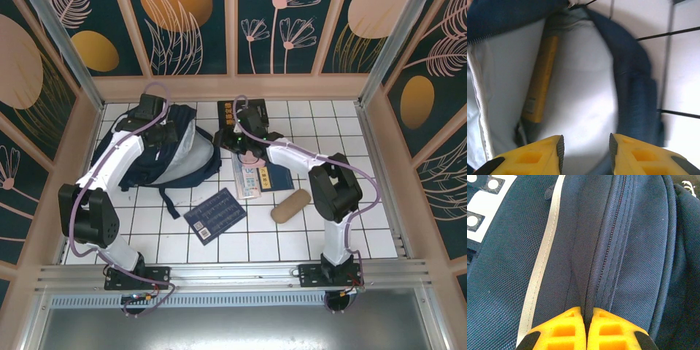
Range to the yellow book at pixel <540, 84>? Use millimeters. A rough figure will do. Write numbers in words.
Three hundred twenty-eight millimetres
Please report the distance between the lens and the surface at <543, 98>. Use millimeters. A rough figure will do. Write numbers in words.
Three hundred twenty-seven millimetres
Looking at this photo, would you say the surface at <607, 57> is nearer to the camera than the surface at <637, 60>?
Nope
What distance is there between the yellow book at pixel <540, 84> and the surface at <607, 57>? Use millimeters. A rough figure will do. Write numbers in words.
One hundred sixty-nine millimetres
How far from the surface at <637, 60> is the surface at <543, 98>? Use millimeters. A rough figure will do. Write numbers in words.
Two hundred twenty-one millimetres
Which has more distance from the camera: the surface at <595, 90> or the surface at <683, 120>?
The surface at <595, 90>
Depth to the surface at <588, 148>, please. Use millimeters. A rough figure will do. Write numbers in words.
Two hundred fifty millimetres
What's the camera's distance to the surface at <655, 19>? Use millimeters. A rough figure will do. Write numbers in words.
One hundred ninety-eight millimetres
